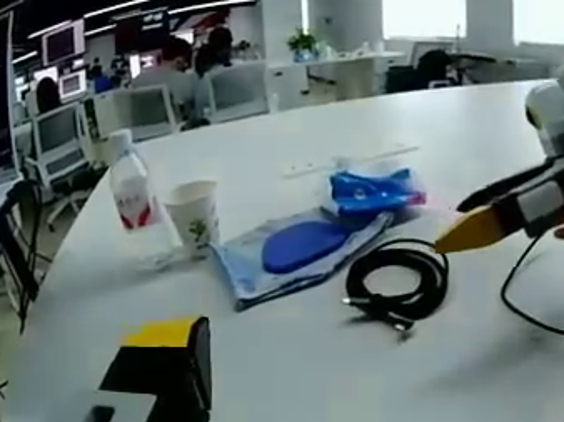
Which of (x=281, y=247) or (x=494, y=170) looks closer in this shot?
(x=281, y=247)

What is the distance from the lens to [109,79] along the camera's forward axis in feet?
14.836

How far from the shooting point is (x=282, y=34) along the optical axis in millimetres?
5445

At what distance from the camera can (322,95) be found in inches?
191.79

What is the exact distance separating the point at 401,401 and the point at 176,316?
0.808ft

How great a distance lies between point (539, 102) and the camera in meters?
0.215

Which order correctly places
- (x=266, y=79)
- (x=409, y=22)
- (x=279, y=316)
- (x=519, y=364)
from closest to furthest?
(x=519, y=364) < (x=279, y=316) < (x=266, y=79) < (x=409, y=22)

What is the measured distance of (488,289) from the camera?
307 mm

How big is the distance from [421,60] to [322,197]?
2487 millimetres

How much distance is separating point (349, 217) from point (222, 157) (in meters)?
0.481

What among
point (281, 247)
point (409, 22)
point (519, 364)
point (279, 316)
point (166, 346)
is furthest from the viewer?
point (409, 22)

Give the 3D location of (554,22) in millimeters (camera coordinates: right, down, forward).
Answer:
(2015, -1464, 1820)

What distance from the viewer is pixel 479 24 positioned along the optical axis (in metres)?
2.564

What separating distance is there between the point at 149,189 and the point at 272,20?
5810 millimetres

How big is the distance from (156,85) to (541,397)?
8.100 ft

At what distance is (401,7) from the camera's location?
147.65 inches

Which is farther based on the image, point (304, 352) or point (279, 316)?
point (279, 316)

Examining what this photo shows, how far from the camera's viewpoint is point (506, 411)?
0.626 feet

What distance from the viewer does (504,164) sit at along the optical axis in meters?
0.554

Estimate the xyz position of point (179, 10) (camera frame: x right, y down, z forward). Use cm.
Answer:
(-218.5, -355.2, 570.5)

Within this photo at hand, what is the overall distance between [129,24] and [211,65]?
1.472m

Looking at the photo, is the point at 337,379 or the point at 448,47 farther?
the point at 448,47

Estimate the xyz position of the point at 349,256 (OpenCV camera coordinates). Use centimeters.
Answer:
(7.7, 5.2, 40.1)
